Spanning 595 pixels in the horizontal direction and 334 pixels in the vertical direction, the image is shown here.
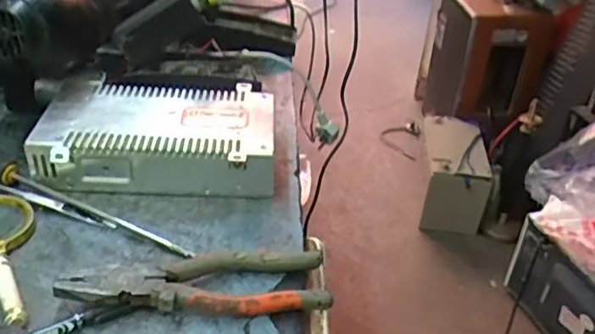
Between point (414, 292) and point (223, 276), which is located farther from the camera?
point (414, 292)

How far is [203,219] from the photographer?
0.52 metres

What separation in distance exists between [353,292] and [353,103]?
117.8 cm

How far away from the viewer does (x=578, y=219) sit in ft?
4.49

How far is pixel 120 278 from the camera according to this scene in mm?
432

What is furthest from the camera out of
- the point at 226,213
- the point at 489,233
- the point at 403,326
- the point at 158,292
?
the point at 489,233

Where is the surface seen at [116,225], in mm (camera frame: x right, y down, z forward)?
(-153, 49, 506)

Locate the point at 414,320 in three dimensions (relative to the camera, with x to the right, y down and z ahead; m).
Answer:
(0.297, 0.392, 1.525)

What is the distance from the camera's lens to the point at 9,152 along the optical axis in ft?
1.92

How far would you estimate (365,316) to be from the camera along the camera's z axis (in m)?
1.55

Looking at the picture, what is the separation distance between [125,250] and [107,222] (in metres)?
0.04

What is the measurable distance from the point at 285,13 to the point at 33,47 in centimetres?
55.8

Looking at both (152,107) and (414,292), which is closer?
(152,107)

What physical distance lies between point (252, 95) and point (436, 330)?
109.2cm

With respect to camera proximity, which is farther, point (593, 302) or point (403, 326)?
point (403, 326)

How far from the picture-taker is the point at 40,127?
53.9cm

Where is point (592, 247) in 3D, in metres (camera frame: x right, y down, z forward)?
(0.602, 0.163, 1.220)

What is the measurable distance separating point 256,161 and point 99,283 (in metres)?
0.17

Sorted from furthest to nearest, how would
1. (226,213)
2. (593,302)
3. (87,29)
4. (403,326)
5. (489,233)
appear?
(489,233)
(403,326)
(593,302)
(87,29)
(226,213)

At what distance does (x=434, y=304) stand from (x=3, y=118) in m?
1.20

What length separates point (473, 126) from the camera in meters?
1.93

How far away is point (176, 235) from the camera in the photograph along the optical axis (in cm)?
50.5

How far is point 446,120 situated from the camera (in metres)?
1.92
